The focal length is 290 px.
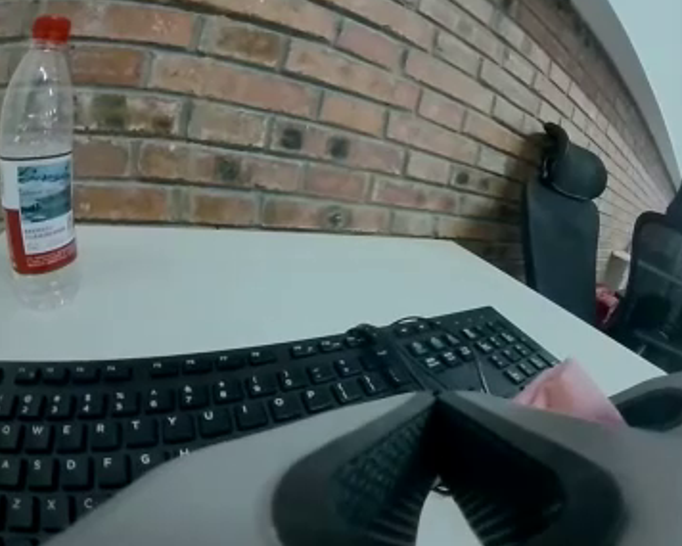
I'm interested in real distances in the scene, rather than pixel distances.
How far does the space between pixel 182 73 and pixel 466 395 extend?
0.468 meters

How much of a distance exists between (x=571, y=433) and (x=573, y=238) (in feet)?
2.403

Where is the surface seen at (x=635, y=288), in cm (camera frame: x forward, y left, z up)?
(66.2, -99.6, -7.4)

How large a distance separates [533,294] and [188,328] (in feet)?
1.589

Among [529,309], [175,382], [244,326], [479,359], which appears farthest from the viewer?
[529,309]

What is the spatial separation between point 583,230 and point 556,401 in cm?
70.5

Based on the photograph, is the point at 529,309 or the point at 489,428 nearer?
the point at 489,428

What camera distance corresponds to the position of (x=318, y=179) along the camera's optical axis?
47.0cm

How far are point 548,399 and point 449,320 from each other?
0.131m

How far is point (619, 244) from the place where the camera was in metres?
1.172

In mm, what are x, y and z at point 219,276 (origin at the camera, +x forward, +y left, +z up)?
(326, 135, -5)

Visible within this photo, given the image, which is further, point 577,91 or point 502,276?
point 577,91

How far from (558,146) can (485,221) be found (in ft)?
0.842

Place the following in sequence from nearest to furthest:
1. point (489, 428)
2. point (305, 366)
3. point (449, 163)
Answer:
point (489, 428) → point (305, 366) → point (449, 163)

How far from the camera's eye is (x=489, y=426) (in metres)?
0.071

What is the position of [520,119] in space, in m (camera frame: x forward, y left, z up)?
(0.544, -0.413, 0.377)

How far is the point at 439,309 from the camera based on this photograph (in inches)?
13.11

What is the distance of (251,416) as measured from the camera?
15.2 cm

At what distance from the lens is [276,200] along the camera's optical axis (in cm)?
46.3

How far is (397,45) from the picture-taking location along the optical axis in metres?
0.395

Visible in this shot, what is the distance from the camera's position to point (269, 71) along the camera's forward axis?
0.367 meters

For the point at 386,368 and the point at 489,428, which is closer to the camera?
the point at 489,428

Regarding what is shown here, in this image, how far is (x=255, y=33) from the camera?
335 mm
